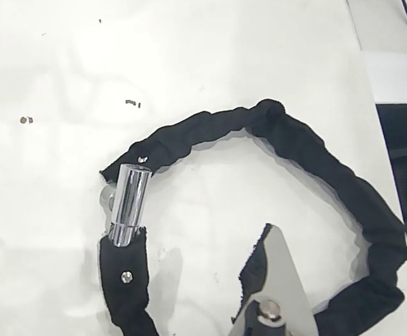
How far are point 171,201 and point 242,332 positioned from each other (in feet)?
0.455

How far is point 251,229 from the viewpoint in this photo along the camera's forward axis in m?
0.233

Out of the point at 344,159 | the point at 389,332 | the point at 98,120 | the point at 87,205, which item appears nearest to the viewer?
the point at 87,205

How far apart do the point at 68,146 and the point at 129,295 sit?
0.366ft

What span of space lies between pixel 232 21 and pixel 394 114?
52.7cm

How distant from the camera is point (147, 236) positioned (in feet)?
0.667

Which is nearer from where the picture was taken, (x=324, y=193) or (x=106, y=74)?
(x=106, y=74)

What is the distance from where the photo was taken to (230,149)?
0.820 ft

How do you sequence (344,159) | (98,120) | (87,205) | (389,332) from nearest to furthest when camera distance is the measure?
(87,205), (98,120), (389,332), (344,159)

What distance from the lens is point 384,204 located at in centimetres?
24.7

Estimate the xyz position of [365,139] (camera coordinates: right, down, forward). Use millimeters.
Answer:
(129, -22, 297)

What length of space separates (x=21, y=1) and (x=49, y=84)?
0.270 feet

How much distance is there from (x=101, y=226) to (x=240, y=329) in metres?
0.132

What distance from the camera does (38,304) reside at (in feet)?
0.531

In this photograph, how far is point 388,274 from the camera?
0.773 ft

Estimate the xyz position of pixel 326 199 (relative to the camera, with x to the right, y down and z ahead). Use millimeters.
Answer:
(91, 25, 264)

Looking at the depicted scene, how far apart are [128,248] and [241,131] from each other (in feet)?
0.439

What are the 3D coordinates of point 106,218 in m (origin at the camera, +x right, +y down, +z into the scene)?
(-0.063, 0.033, 0.196)

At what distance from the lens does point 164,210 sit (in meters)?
0.214

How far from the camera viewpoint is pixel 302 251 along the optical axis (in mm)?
242

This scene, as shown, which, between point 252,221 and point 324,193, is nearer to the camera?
point 252,221

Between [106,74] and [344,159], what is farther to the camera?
[344,159]

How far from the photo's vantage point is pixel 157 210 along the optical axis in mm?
212
